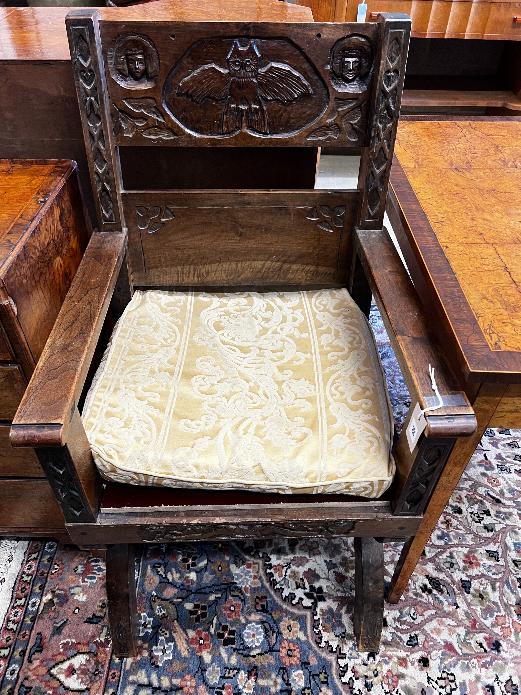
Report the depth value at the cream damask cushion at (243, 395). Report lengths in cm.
I'd say 119.1 cm.
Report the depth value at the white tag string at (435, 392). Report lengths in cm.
I'd say 101.7 cm.
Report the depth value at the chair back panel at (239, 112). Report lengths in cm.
I'd say 122.2 cm.
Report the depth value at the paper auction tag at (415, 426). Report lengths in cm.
I'd say 103.7 cm.
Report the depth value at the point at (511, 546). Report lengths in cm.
I'd say 150.5 cm.
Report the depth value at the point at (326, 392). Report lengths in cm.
I'd say 120.0 cm.
